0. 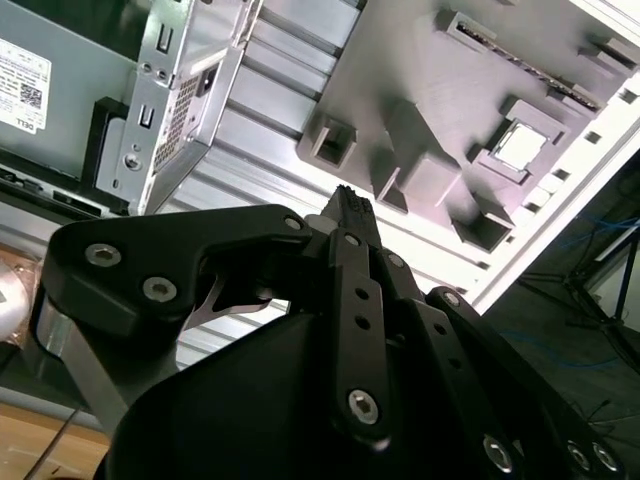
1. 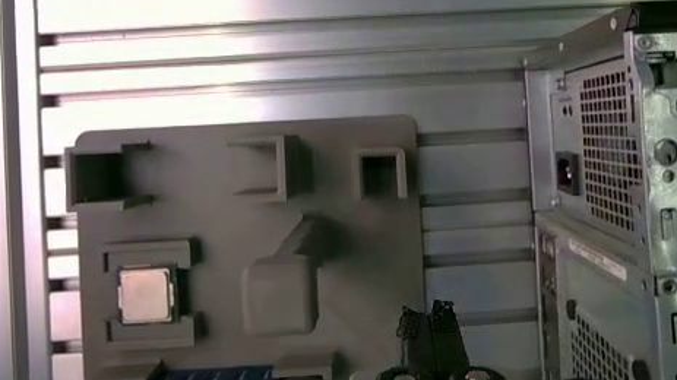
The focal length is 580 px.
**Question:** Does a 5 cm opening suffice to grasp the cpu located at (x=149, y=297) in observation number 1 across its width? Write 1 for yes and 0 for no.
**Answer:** 1

